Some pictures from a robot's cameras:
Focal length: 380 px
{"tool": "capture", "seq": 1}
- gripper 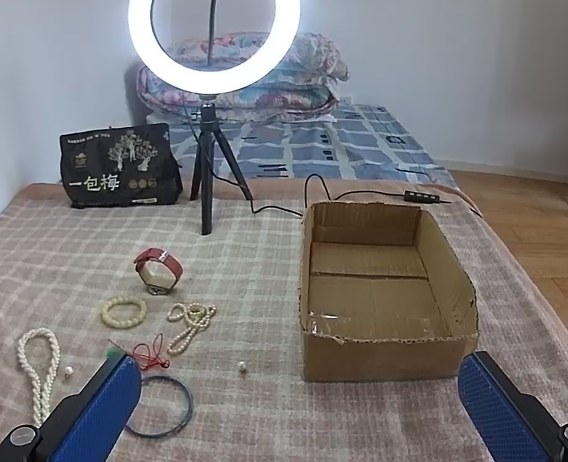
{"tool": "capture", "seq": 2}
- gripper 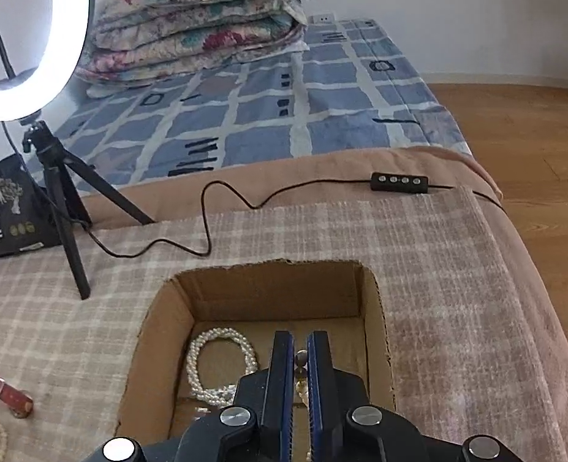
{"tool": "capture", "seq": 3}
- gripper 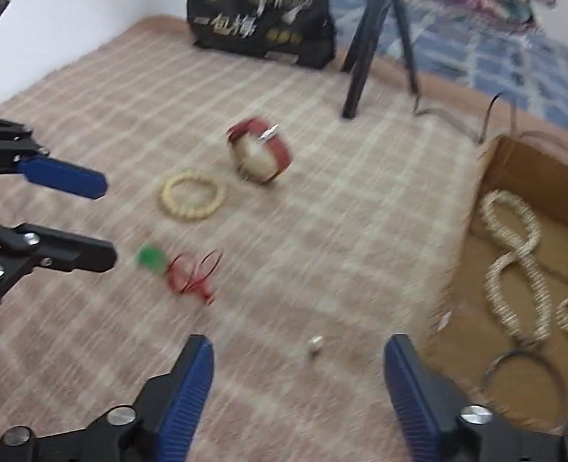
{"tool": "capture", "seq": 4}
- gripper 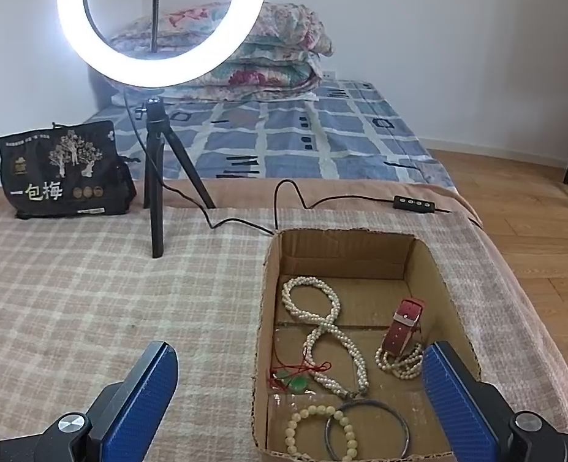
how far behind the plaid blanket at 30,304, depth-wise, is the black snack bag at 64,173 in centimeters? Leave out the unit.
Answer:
13.3
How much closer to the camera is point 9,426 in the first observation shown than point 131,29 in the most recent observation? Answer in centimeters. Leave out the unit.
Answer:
72.1
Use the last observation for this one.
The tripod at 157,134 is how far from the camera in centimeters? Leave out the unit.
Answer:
45.3
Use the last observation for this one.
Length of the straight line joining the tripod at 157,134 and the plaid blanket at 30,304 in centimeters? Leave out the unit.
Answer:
26.5
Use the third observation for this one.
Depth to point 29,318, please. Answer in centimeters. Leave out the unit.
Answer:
22.4
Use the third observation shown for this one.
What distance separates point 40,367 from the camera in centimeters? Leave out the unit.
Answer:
20.0
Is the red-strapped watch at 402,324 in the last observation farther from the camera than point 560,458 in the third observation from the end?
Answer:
yes
